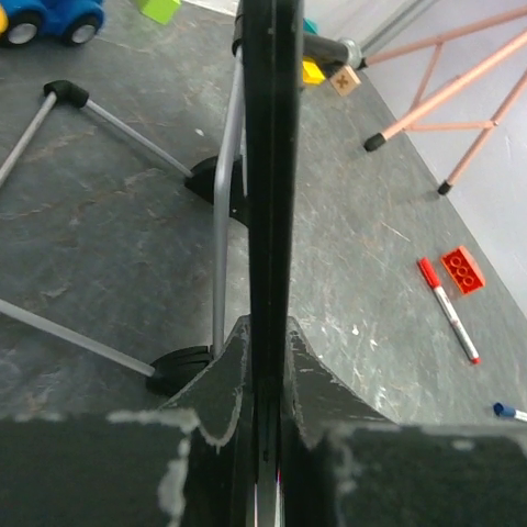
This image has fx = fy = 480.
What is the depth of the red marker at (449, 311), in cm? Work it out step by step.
Physical size ~ 13.8 cm
Edge pixels: (422, 259), (477, 363)
Size in the image = sqrt((477 - 422)**2 + (363 - 259)**2) = 118 px
Depth = focal length * physical size / size in the image = 480 * 13.8 / 118 = 56.1 cm
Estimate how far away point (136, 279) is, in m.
0.252
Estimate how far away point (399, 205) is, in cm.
65.3
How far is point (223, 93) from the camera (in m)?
0.430
